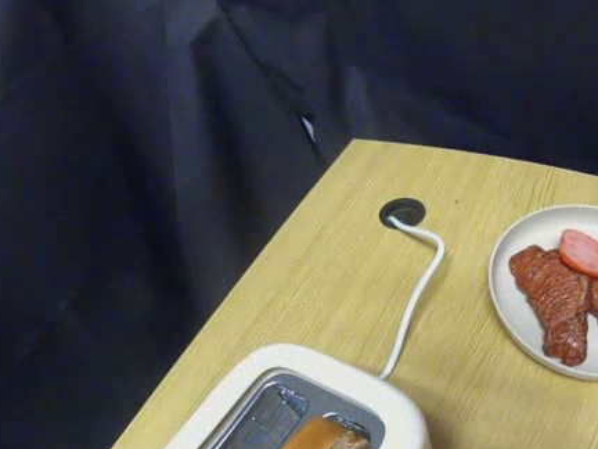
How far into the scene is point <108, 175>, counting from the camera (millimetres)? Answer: The camera sees point <108, 175> at a depth of 746 mm.
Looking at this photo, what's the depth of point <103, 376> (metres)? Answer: The distance from the camera to point <103, 376> is 0.787 m.
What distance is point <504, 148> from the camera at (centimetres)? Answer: Looking through the camera, point <504, 148> is about 70.1 cm away.
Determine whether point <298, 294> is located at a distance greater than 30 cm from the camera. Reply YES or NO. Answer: YES.
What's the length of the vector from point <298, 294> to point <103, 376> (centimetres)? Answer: Point <103, 376> lies at a distance from point <298, 294> of about 54.2 cm.
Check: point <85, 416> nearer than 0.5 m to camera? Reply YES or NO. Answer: NO.
